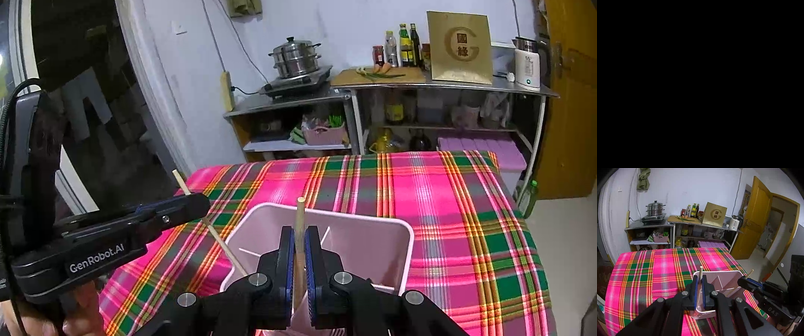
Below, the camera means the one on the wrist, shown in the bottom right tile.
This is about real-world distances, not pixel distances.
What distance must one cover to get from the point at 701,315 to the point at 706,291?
16.3 centimetres

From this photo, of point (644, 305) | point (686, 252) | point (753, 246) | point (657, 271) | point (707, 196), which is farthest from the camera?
point (753, 246)

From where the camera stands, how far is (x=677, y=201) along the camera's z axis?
1.058 m

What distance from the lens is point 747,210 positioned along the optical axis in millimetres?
1017

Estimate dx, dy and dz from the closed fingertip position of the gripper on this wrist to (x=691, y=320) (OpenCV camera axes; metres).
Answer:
(-0.027, 0.172, 0.067)

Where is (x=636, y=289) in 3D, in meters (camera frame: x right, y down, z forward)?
(-0.255, 0.130, 0.224)

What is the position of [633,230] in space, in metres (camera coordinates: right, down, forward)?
(-0.987, -0.400, 0.840)

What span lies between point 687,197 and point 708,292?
1435mm

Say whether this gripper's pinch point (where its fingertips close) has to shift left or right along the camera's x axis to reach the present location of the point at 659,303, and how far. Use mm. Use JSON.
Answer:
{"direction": "left", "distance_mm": 37}

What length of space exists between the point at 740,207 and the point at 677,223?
54.18 inches

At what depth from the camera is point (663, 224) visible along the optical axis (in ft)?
2.780

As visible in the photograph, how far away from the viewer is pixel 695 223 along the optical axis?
951 mm

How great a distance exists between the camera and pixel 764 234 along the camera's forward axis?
263.1cm

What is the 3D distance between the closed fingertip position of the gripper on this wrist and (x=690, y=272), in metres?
0.242

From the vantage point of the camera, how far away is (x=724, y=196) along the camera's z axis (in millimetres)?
1134

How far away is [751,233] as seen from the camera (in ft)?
4.476

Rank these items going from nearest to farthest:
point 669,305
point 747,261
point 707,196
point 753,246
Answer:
point 669,305 < point 707,196 < point 753,246 < point 747,261

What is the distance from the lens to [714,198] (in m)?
1.139

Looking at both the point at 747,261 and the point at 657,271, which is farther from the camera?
the point at 747,261

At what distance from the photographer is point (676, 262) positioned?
39.7cm

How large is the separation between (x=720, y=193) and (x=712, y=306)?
5.364ft

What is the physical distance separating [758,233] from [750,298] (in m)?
1.789

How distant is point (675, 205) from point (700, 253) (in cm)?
111.9

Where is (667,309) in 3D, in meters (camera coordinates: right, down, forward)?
(-0.032, 0.052, 0.060)

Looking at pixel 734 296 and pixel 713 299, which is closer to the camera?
pixel 713 299

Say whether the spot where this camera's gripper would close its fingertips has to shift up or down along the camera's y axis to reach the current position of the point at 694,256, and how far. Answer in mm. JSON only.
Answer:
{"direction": "up", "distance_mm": 40}

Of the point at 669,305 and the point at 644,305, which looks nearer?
the point at 669,305
